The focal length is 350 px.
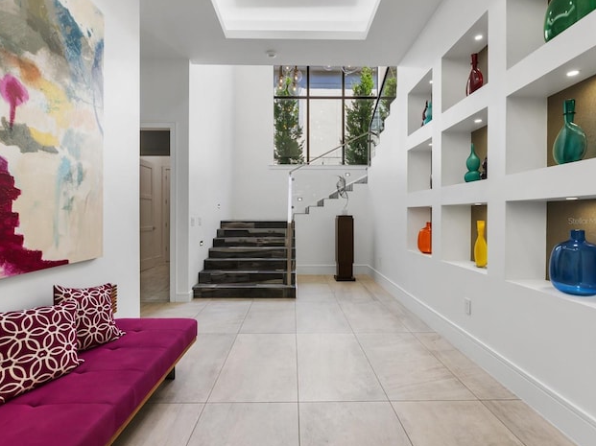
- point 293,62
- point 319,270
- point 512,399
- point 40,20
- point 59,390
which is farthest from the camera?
point 319,270

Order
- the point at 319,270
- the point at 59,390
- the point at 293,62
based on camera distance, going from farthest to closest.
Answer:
the point at 319,270, the point at 293,62, the point at 59,390

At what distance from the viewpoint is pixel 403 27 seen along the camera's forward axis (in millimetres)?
3980

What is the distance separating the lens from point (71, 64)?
2.13 metres

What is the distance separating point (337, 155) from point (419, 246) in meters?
3.83

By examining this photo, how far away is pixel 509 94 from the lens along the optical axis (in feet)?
7.98

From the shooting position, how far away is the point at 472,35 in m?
3.08

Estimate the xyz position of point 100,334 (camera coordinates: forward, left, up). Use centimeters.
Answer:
(211, 121, -68)

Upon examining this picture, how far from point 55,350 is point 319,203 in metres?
5.77

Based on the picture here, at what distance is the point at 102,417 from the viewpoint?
4.48 feet

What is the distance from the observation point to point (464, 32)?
9.98ft

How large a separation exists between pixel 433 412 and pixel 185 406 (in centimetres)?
154

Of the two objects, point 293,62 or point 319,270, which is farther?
point 319,270

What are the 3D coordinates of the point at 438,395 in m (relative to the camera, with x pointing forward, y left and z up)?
(2.32, -0.94, -1.16)

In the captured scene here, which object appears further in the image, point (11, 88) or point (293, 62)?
point (293, 62)

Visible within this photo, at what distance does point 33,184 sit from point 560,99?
334cm

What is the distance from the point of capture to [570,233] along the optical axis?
210 centimetres

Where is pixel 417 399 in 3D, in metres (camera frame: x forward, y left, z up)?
(2.27, -0.79, -1.16)

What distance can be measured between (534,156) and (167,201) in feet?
25.5

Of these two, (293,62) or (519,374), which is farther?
(293,62)

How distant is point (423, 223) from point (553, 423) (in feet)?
9.26

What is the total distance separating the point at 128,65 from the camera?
2936mm

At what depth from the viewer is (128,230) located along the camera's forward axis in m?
2.97
